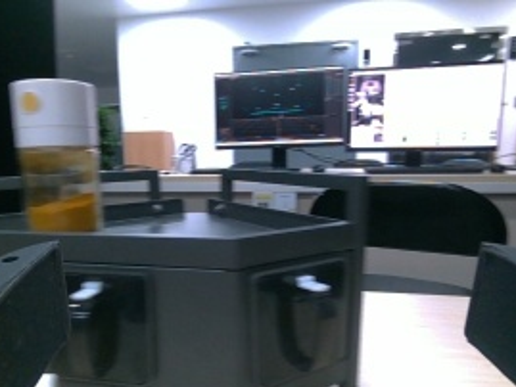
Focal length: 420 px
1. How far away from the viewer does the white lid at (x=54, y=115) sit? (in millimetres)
roughly 253 millimetres
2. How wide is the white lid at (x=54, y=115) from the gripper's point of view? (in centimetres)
roughly 5.0 centimetres
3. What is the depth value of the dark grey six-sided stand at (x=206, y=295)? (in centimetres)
roughly 21.7 centimetres
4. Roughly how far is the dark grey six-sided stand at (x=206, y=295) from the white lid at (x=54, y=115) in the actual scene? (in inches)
roughly 5.7 inches
